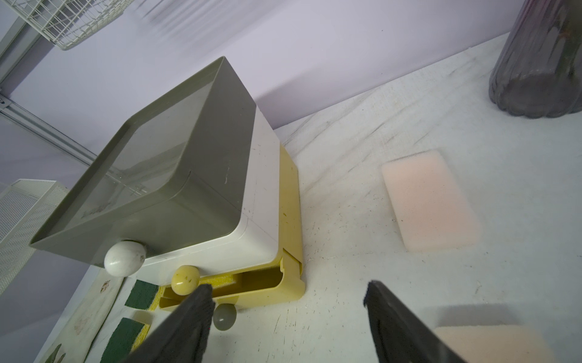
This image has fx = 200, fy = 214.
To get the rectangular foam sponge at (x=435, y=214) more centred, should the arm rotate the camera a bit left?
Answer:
no
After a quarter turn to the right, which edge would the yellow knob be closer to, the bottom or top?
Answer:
top
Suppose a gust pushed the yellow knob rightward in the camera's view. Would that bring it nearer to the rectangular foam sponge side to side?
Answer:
yes
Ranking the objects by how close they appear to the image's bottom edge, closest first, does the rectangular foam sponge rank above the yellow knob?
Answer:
no
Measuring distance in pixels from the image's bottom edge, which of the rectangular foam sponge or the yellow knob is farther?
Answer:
the rectangular foam sponge
